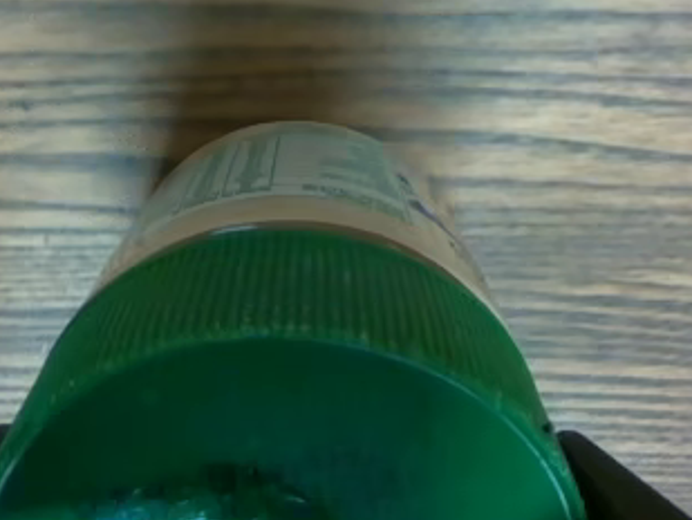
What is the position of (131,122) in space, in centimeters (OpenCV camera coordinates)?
(-4.3, -2.8, 14.1)

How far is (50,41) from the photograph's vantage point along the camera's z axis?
0.439 feet

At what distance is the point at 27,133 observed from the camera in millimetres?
141

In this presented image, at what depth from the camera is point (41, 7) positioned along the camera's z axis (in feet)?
0.431

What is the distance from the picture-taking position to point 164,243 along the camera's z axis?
0.290 ft

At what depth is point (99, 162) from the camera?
0.144 metres

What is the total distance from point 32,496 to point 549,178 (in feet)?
0.374

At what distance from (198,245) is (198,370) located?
2.0 cm

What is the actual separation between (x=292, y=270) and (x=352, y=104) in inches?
2.79

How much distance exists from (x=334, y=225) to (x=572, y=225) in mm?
80

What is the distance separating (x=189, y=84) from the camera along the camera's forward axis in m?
0.139

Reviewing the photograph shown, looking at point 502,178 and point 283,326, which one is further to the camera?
point 502,178

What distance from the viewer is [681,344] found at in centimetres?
16.6

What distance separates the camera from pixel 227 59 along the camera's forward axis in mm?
137

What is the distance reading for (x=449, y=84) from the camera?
141mm

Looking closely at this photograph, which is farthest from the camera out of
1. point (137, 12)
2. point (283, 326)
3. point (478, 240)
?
point (478, 240)

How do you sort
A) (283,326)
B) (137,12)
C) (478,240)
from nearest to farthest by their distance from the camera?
(283,326) → (137,12) → (478,240)

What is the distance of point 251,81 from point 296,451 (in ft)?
0.286

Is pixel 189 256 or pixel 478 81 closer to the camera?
pixel 189 256

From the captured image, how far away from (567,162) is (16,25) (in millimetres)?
112

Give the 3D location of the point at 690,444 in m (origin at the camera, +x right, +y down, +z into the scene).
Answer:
(0.080, 0.042, 0.176)

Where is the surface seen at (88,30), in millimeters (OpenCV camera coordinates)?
(-49, -44, 133)
